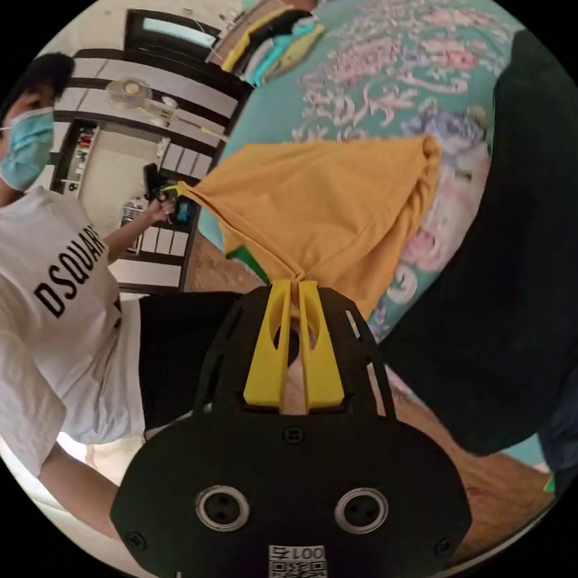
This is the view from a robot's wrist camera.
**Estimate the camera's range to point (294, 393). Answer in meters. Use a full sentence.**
The z-distance from the camera to point (294, 393) is 1.028m.

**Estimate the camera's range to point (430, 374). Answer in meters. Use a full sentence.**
The z-distance from the camera to point (430, 374) is 0.154m.

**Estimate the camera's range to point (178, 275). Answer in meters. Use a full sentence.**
The z-distance from the camera to point (178, 275) is 2.618m.

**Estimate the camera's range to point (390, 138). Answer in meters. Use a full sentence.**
The z-distance from the camera to point (390, 138) is 0.216m.

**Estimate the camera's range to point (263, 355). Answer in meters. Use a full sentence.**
The z-distance from the camera to point (263, 355) is 0.074m.

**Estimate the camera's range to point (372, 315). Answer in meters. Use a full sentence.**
The z-distance from the camera to point (372, 315) is 0.224m.

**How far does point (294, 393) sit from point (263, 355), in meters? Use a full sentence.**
Between point (263, 355) and point (294, 393), the distance is 1.114m.

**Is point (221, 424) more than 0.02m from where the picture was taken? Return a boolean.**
true

